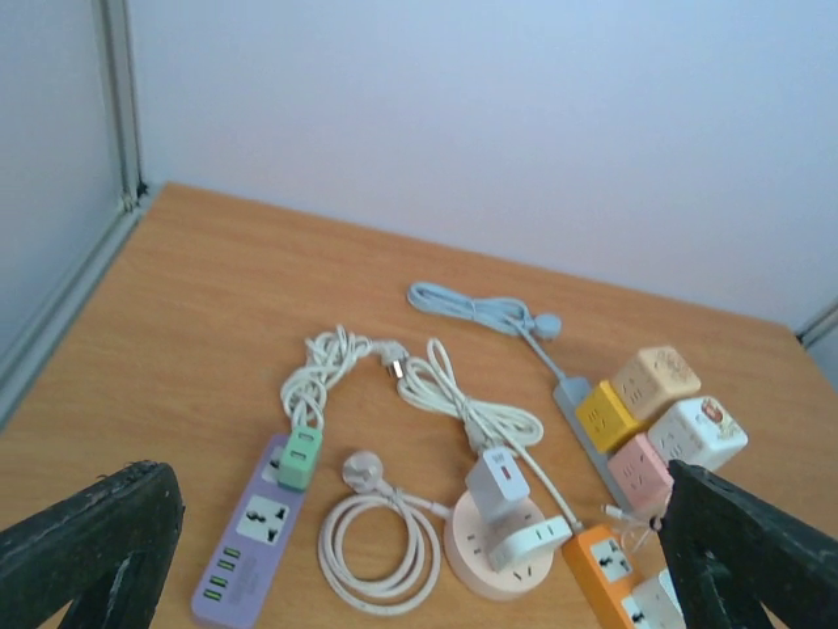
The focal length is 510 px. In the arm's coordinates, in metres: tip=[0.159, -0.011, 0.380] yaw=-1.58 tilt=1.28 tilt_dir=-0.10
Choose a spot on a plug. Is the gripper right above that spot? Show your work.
Plug: at (495, 481)
Going straight down, the gripper lands: below the image
Gap right in the image ≈ 0.158 m
Gap up in the image ≈ 0.179 m
Image right, in the arm's axes = (cos(yaw), sin(yaw)) = (cos(-1.58), sin(-1.58)) = (-0.009, -1.000)
Image up, in the arm's axes = (-sin(yaw), cos(yaw)) = (1.000, -0.009)
Move = gap right × image right + gap up × image up = 0.158 × (-0.009, -1.000) + 0.179 × (1.000, -0.009) = (0.178, -0.160) m
Target = tip + move = (0.159, -0.011) + (0.178, -0.160) = (0.337, -0.171) m
Distance to move = √(0.178² + (-0.160)²) = 0.239 m
Lined up (within 0.02 m)? 0.239 ≥ 0.02, so no
